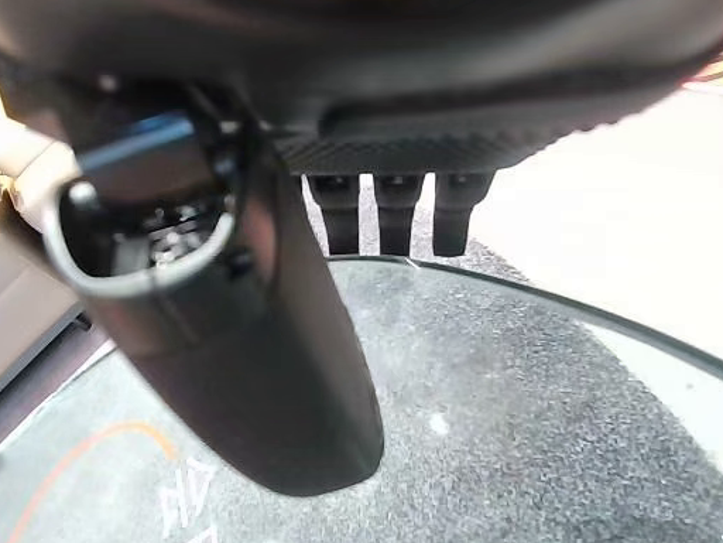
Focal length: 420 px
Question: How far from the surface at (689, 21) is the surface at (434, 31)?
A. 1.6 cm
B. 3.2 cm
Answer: B

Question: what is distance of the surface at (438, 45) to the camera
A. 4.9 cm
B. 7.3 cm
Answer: A

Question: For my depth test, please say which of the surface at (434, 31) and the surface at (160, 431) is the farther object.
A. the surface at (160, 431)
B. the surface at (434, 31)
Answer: A

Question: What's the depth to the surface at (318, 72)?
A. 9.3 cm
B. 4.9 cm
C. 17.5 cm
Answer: B

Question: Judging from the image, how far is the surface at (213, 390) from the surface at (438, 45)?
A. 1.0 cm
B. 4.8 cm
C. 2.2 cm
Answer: B

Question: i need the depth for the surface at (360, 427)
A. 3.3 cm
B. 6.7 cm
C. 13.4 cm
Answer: B

